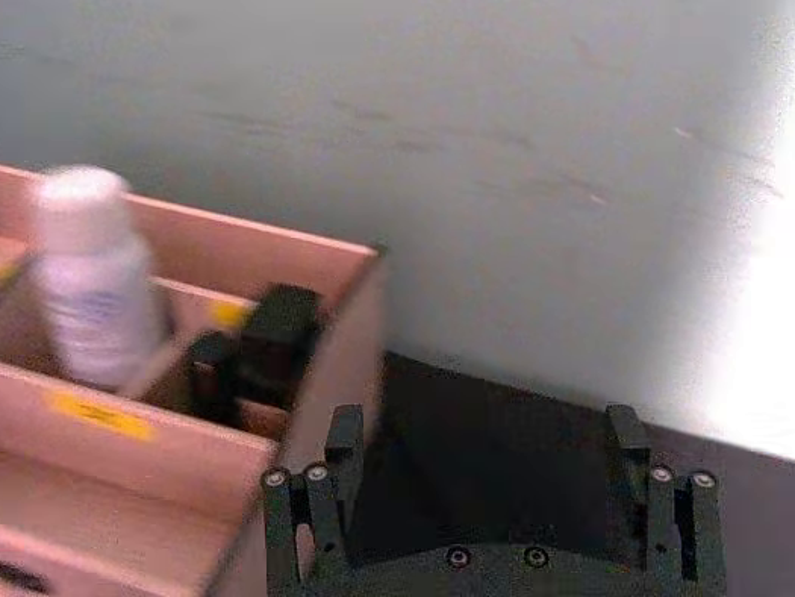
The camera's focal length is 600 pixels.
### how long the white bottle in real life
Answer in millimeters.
104 millimeters

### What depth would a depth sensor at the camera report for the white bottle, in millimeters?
252 millimeters

